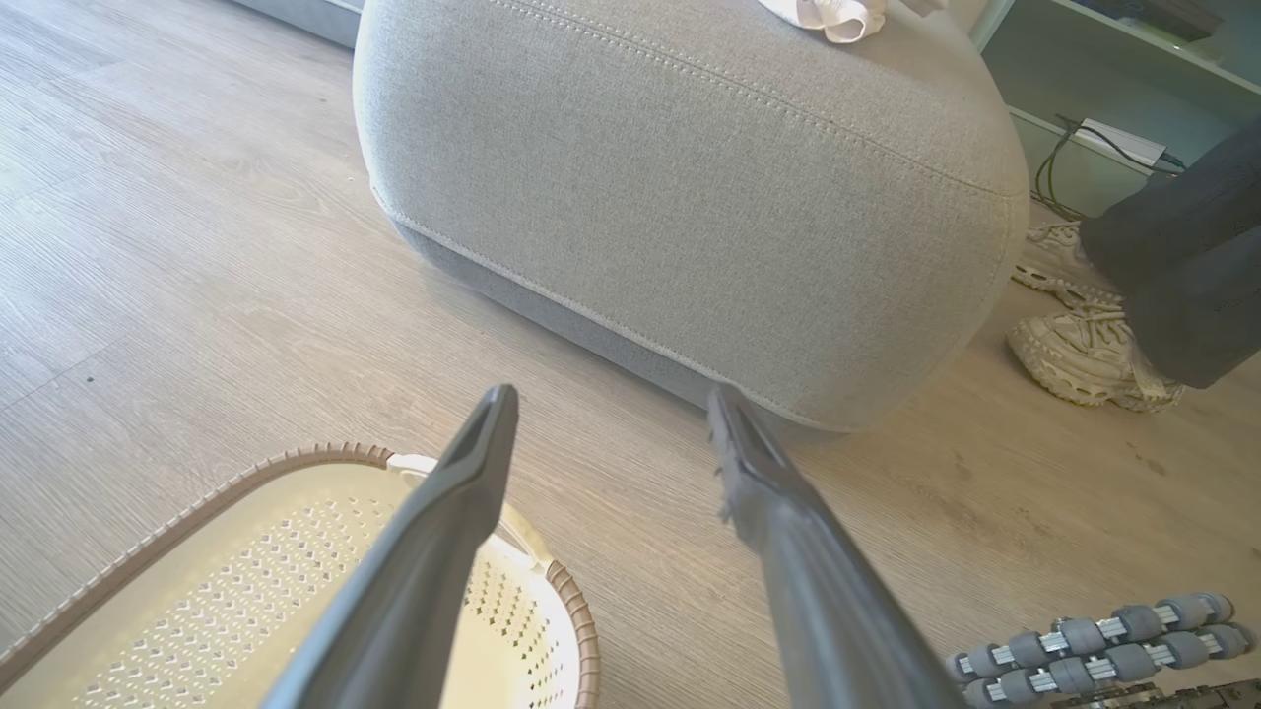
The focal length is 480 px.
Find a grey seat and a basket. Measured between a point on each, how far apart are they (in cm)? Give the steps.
Grey seat: at (691, 197), depth ≈ 34.6 cm
Basket: at (197, 592), depth ≈ 26.0 cm
Gap across the image ≈ 37.7 cm
Depth gap = 34.6 - 26.0 = 8.6 cm
Straight-line distance = √(gap across the image² + depth gap²) = √(37.7² + 8.6²) = 38.7 cm
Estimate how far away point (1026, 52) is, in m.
1.244
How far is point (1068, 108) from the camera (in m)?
1.270
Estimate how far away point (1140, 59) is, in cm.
114.3
